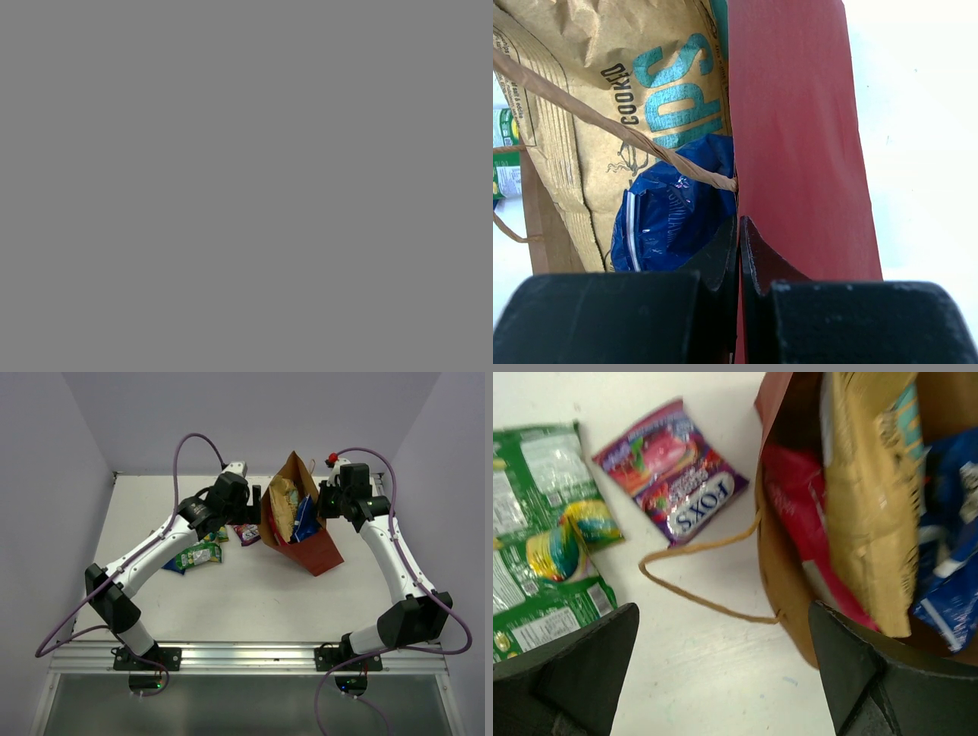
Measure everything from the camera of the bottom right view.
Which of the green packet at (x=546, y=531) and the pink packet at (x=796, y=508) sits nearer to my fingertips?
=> The pink packet.
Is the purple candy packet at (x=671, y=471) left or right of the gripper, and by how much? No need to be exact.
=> Left 3 inches.
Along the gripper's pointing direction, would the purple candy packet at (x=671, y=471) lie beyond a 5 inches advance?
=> Yep.
